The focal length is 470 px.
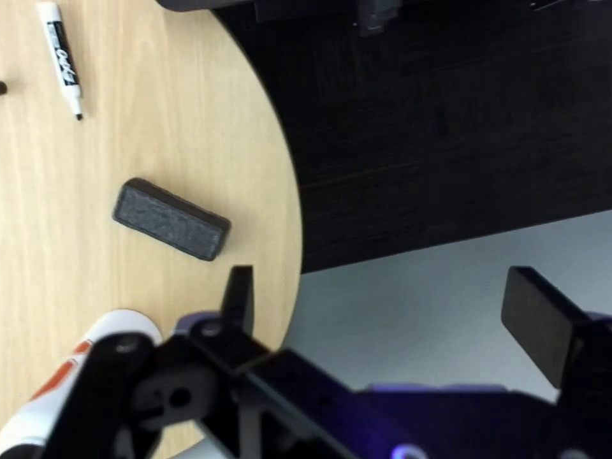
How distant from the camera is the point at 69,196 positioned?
546mm

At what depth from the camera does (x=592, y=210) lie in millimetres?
1375

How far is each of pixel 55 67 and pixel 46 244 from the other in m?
0.213

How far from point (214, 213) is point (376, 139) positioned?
85.5cm

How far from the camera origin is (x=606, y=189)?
4.435 feet

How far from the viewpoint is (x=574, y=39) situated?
4.071ft

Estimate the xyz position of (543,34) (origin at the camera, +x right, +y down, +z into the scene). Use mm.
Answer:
(614, -505, 1237)

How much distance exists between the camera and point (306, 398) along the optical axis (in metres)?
0.085

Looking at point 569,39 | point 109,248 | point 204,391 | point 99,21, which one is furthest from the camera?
point 569,39

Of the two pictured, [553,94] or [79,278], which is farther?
[553,94]

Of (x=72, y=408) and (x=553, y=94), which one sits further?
(x=553, y=94)

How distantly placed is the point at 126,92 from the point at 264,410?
19.43 inches

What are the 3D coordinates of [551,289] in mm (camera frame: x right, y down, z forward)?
(72, 17, 139)

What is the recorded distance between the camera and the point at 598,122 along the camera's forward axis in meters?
1.302

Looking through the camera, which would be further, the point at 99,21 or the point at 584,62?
the point at 584,62

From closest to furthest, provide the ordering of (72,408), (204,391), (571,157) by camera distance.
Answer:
(72,408)
(204,391)
(571,157)

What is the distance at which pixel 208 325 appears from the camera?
0.374 feet

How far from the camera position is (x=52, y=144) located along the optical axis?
526 millimetres

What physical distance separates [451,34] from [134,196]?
1031 mm

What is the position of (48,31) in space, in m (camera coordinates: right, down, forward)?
(-0.269, -0.207, 0.479)

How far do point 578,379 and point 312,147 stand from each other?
1.257 m

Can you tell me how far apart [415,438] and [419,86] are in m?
1.300

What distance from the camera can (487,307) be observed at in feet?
3.144
